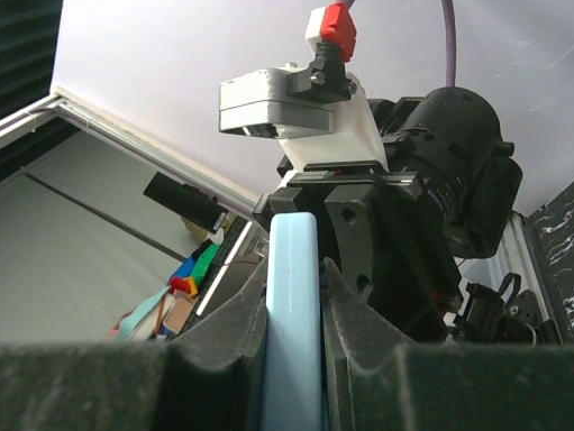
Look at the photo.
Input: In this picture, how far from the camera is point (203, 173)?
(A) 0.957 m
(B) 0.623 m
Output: (A)
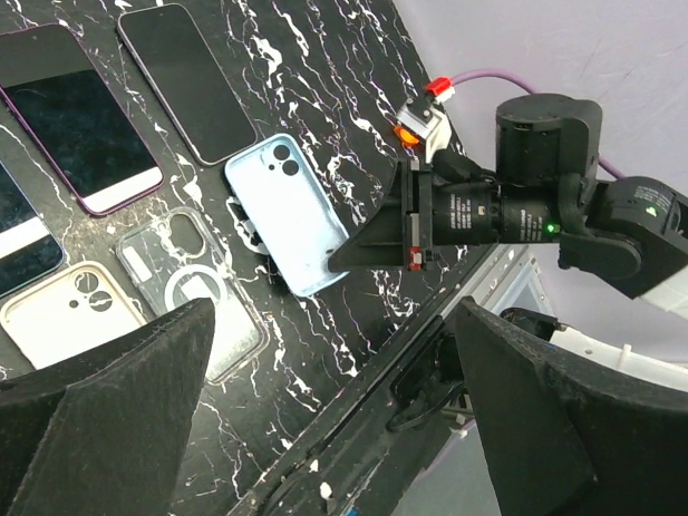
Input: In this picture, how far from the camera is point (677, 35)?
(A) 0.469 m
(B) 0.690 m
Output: (A)
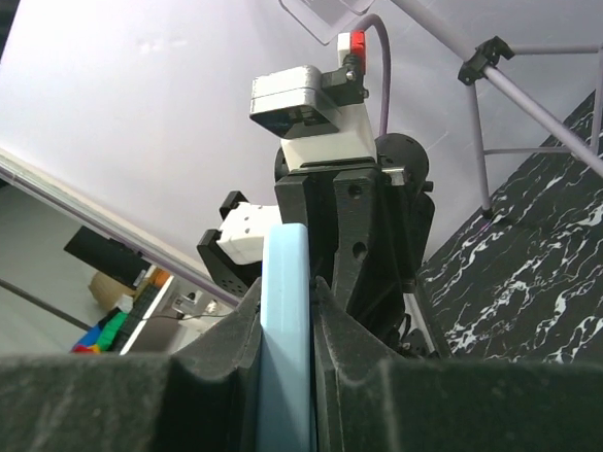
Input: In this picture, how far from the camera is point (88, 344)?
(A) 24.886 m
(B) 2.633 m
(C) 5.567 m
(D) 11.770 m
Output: (B)
